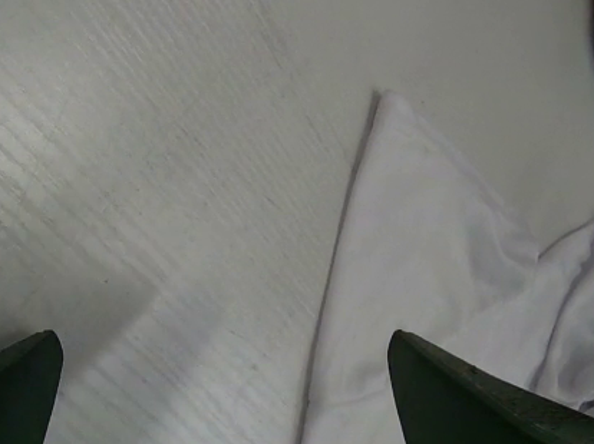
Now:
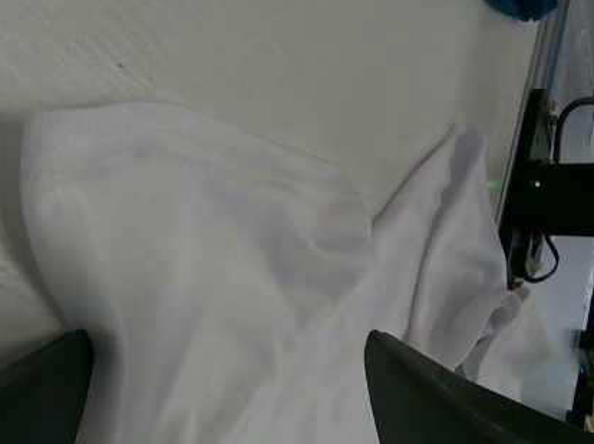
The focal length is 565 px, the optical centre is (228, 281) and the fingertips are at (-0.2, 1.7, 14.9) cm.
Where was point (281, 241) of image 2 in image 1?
[481, 240]
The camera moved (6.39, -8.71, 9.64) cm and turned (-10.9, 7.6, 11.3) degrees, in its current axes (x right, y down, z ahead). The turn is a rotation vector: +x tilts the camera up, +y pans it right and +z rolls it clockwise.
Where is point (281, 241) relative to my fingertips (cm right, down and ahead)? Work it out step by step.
Same point in image 1: (481, 240)
Lens distortion: small
With the camera's turn undone = (481, 240) rotated by (10.9, -7.6, -11.3) degrees = (381, 92)
Parallax in y = 92 - 241 = -149 px
Pixels from centre = 92 - 281 = -189 px
Depth = (focal length * move down - pixels from centre * move ahead) / parallax = (565 * (-8.71) - (-189) * 9.64) / (-149) = (-4921.15 - (-1821.96)) / (-149) = -3099.19 / (-149) = 20.8 cm
Right of the camera = (x - centre x) * depth / focal length = (281 - 228) * 20.8 / 565 = 2.0 cm
Down from the camera = (y - centre y) * depth / focal length = (241 - 281) * 20.8 / 565 = -1.5 cm
Offset = (right, down, depth) - fingertips = (2.0, -1.5, 20.8) - (-0.2, 1.7, 14.9) = (2.2, -3.2, 5.9) cm
Would closing now pinch that exact spot? no
